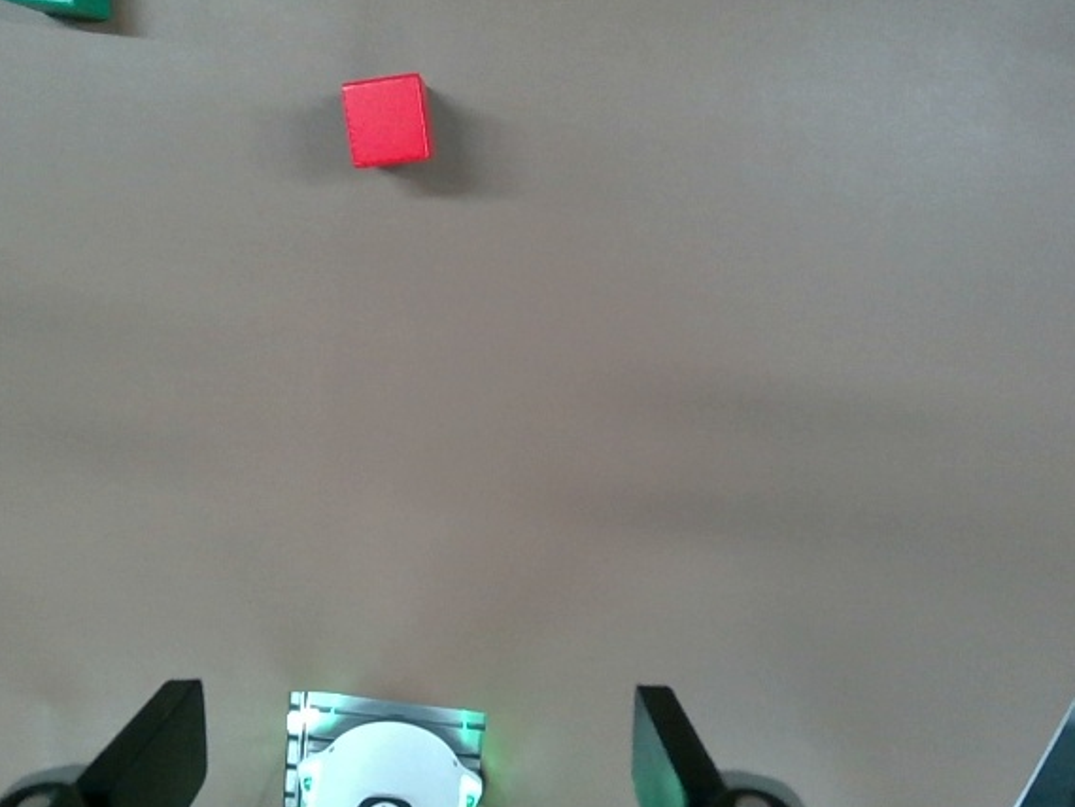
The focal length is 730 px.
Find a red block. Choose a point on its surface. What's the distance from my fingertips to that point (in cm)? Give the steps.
Where the fingertips would meet: at (427, 704), depth ≈ 16.4 cm
Red block: at (384, 108), depth ≈ 48.1 cm
Forward = object depth − fingertip depth = 48.1 − 16.4 = 31.7 cm
Right of the fingertips ≈ -4.9 cm
Down from the fingertips ≈ -27.7 cm
Total distance = √(forward² + right² + down²) = √(31.7² + (-4.9)² + (-27.7)²) = 42.4 cm
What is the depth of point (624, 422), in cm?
61.0
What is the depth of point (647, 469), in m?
0.62
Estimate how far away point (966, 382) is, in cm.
59.5
